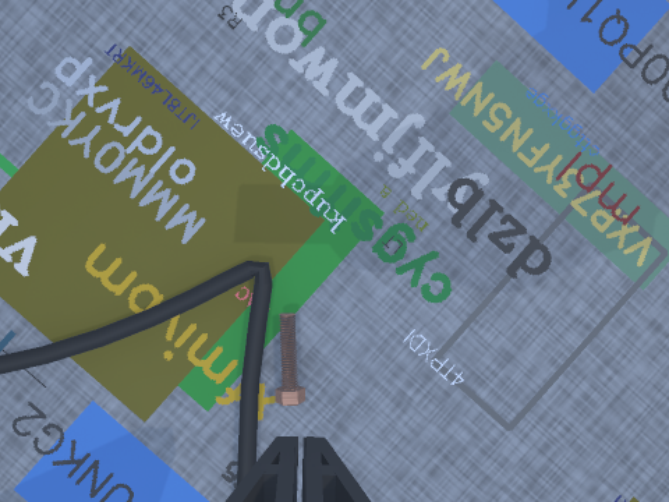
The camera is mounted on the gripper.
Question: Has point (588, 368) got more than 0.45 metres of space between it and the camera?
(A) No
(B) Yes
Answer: A

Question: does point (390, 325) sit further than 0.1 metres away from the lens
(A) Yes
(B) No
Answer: A

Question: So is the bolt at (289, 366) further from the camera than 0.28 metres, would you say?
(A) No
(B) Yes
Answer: A

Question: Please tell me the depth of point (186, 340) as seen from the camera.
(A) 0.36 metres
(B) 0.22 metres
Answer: B

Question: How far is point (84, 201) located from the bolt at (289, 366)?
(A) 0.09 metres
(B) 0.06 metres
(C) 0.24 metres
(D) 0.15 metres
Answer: A

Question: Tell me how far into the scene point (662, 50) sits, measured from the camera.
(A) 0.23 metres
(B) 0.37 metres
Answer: A

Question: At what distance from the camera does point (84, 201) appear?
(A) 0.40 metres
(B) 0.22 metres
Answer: B

